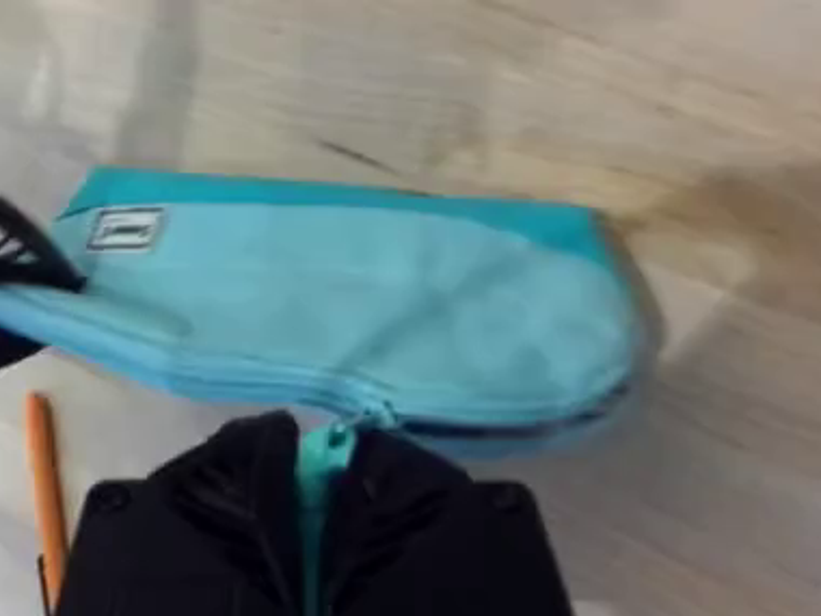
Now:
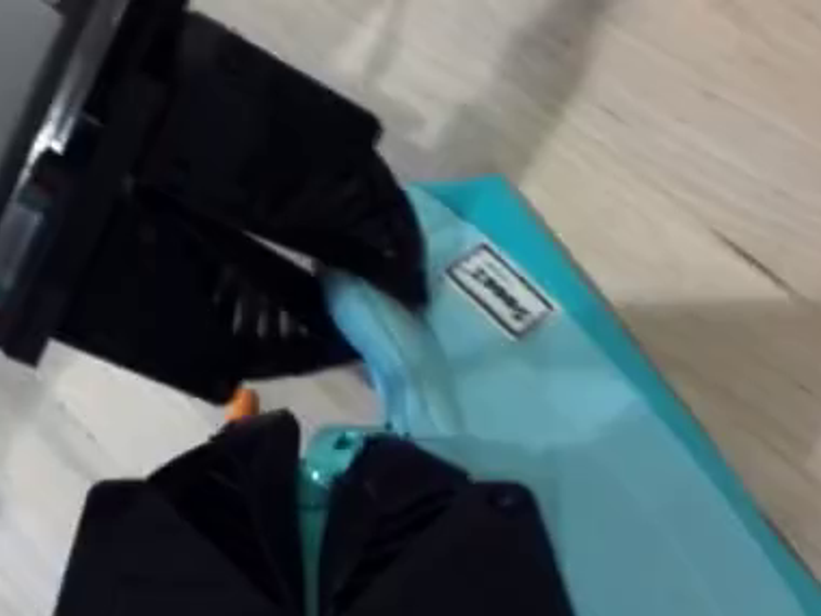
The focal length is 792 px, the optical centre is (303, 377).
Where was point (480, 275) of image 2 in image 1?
[109, 231]
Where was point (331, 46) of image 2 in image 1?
[11, 91]
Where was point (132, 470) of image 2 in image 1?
out of view
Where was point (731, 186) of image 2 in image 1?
[317, 100]
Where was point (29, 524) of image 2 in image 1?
out of view
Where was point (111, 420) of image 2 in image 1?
out of view
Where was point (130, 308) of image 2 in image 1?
out of view
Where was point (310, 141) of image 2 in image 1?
out of view
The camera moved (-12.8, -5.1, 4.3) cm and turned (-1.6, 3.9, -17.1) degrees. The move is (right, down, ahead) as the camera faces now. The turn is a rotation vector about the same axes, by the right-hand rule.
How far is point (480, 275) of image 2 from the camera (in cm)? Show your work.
Same point in image 1: (109, 231)
Lens distortion: small
Without the rotation = (109, 231) rotated by (1.6, -3.9, 17.1) degrees = (107, 146)
Parallax in x = 107 - 480 = -373 px
Pixels from centre = 107 - 303 = -196 px
Depth = (focal length × move right - pixels from centre × move ahead) / parallax = (792 × (-12.8) - (-196) × 4.3) / (-373) = (-10137.6 - (-842.8)) / (-373) = -9294.8 / (-373) = 24.9 cm
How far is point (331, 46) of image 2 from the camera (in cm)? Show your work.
Same point in image 1: (11, 91)
Lens distortion: small
Without the rotation = (11, 91) rotated by (1.6, -3.9, 17.1) degrees = (50, -26)
Parallax in x = 50 - 331 = -281 px
Pixels from centre = 50 - 303 = -253 px
Depth = (focal length × move right - pixels from centre × move ahead) / parallax = (792 × (-12.8) - (-253) × 4.3) / (-281) = (-10137.6 - (-1087.9)) / (-281) = -9049.7 / (-281) = 32.2 cm
